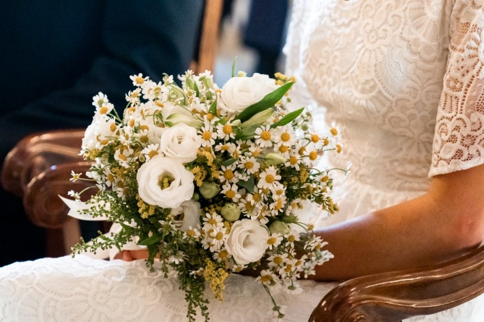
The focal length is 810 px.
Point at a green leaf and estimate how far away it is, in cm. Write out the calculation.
Location: (265, 102)
Endpoints: (236, 119), (293, 83)
Size in the image = √((293 − 236)² + (119 − 83)²) = 67 px
Physical size ≈ 7.5 cm
Distance = focal length × physical size ÷ size in the image = 810 × 7.5 ÷ 67 = 90.7 cm
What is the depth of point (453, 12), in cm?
98.6
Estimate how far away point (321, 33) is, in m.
1.185
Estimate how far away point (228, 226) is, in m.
0.878
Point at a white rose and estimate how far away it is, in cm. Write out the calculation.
Location: (164, 182)
Endpoints: (137, 173), (193, 191)
Size in the image = √((193 − 137)² + (191 − 173)²) = 59 px
Physical size ≈ 6.2 cm
Distance = focal length × physical size ÷ size in the image = 810 × 6.2 ÷ 59 = 85.1 cm
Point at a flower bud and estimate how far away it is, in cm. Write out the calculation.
Location: (183, 120)
Endpoints: (166, 118), (203, 123)
Size in the image = √((203 − 166)² + (123 − 118)²) = 37 px
Physical size ≈ 4.1 cm
Distance = focal length × physical size ÷ size in the image = 810 × 4.1 ÷ 37 = 89.8 cm
